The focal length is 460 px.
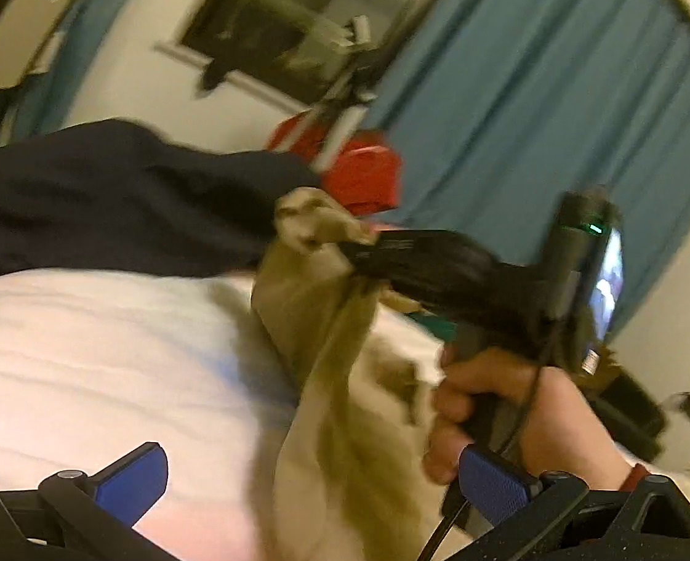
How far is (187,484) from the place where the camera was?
23.9cm

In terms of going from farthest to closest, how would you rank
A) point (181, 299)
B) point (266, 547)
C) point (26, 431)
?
point (181, 299), point (266, 547), point (26, 431)

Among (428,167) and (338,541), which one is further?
(428,167)

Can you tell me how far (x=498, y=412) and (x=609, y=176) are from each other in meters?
1.899

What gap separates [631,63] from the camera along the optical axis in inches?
61.78

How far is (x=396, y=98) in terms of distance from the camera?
5.010ft

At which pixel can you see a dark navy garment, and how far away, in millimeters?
[77, 210], 360 millimeters

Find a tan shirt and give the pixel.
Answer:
[335,352]

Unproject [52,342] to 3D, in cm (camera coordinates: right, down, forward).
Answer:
(-19.7, 3.7, 26.4)

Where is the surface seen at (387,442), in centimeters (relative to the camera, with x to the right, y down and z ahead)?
(3.9, 14.1, 38.7)

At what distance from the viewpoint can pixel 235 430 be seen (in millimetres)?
306

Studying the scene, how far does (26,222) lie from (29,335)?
0.136 m

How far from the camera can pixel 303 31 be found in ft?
5.341

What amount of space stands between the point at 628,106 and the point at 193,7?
1.815 m

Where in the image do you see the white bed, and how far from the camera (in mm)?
[34, 352], 245 mm

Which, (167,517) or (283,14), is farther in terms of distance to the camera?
(283,14)

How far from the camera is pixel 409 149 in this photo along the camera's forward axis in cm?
159.8

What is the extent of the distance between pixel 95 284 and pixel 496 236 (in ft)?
5.431

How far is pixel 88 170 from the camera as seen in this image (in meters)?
0.369

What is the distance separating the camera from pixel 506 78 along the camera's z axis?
5.132 feet
